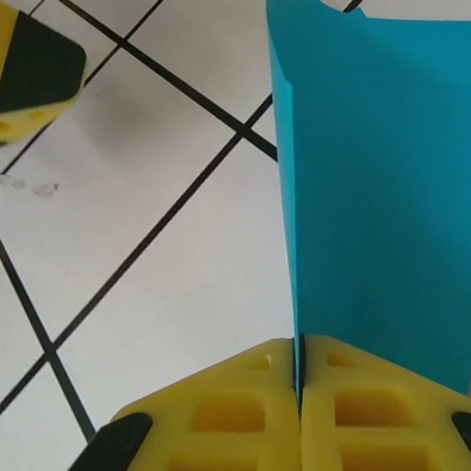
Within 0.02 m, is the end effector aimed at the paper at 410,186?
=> Nope
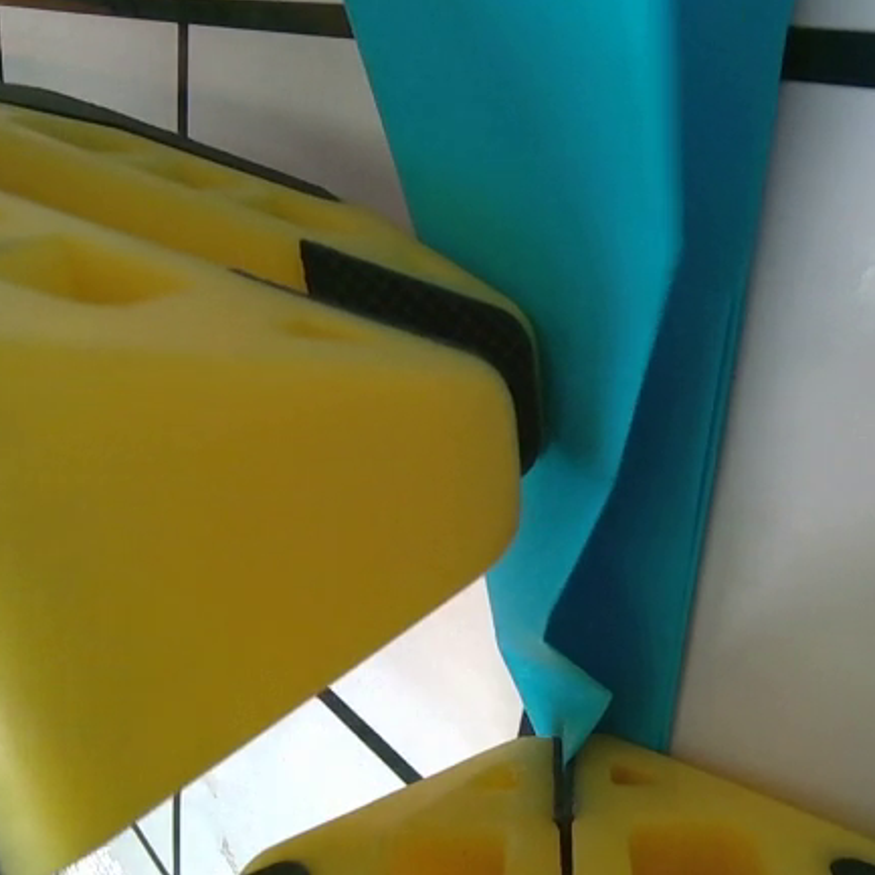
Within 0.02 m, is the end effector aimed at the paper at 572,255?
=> Nope
